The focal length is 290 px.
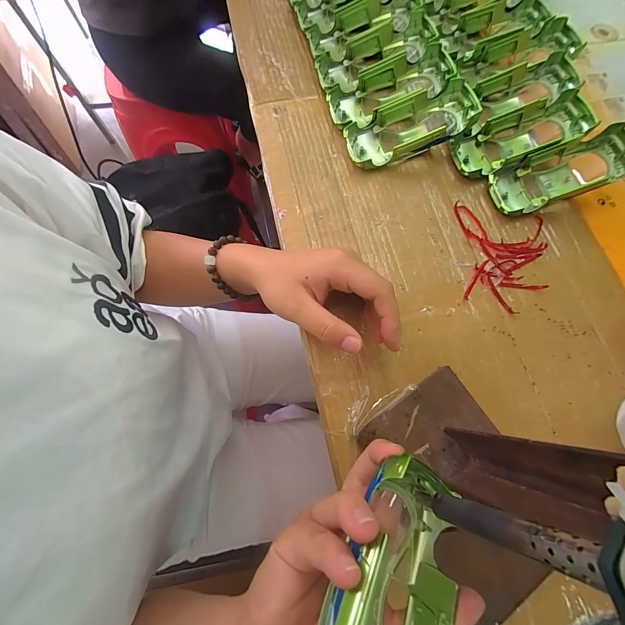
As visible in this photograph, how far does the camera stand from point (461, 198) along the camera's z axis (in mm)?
306

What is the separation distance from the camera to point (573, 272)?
28.8 cm

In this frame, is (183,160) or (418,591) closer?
(418,591)

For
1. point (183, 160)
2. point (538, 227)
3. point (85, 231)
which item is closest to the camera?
point (85, 231)

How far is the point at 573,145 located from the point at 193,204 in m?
0.593

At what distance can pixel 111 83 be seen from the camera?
732 millimetres

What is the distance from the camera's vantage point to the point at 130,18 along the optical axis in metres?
0.584

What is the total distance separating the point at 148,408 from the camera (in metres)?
0.215

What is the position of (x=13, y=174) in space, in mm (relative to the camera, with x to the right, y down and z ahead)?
(-186, -86, 180)

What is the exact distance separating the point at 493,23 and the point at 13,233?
1.771 ft

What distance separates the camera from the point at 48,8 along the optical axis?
1.154 meters

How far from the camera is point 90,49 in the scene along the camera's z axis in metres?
1.256

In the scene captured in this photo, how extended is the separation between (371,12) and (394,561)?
53.6cm

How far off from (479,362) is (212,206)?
55.5 cm

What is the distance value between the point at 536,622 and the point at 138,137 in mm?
1184

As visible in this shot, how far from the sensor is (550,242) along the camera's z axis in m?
0.294

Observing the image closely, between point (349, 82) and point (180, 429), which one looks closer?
point (180, 429)

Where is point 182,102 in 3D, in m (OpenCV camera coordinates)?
(-0.321, -0.517, 0.715)

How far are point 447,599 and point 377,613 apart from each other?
0.036m

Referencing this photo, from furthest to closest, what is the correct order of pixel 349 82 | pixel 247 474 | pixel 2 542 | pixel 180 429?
pixel 247 474, pixel 349 82, pixel 180 429, pixel 2 542

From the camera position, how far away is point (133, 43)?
2.016 ft

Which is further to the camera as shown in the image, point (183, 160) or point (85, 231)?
point (183, 160)

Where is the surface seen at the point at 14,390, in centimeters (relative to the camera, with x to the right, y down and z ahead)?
(-15.4, 4.0, 15.0)
